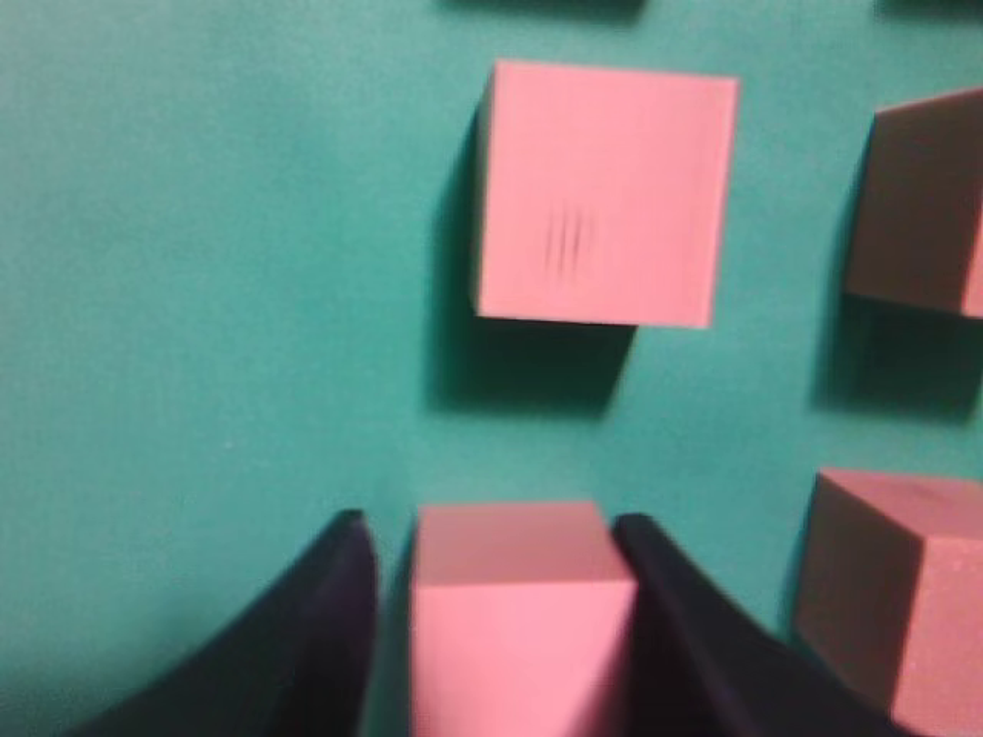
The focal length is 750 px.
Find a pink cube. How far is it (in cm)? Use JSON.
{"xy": [605, 161], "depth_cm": 9.2}
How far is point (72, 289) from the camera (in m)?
0.12
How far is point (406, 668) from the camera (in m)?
0.13
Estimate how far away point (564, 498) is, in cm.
13.0
